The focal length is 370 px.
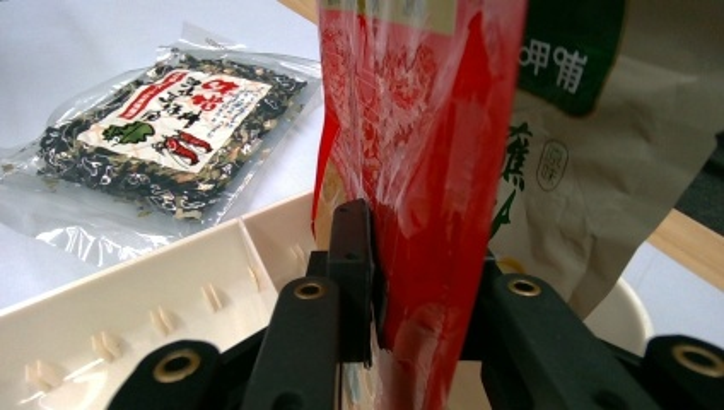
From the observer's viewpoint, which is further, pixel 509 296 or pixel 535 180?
pixel 535 180

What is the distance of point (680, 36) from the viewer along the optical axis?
0.072 metres

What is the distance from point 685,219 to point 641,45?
282mm

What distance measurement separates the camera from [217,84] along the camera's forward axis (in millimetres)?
326

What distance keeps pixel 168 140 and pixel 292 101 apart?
0.339 feet

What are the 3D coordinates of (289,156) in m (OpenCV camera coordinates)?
(-0.056, -0.038, 0.288)

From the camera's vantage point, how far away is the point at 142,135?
27.3 cm

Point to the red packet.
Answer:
(427, 171)

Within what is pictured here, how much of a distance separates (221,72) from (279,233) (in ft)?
0.721

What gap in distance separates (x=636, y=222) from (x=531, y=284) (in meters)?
0.040

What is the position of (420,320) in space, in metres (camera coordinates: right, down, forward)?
(0.011, 0.020, 0.066)

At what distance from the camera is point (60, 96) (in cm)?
33.2

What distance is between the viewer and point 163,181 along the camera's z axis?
246 millimetres

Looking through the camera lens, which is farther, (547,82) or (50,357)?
(50,357)

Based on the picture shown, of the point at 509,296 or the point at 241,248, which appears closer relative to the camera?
the point at 509,296

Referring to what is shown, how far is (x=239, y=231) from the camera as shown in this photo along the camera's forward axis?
0.590 feet

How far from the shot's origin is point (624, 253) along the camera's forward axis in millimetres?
96

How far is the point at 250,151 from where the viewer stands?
273mm

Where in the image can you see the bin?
(128, 308)
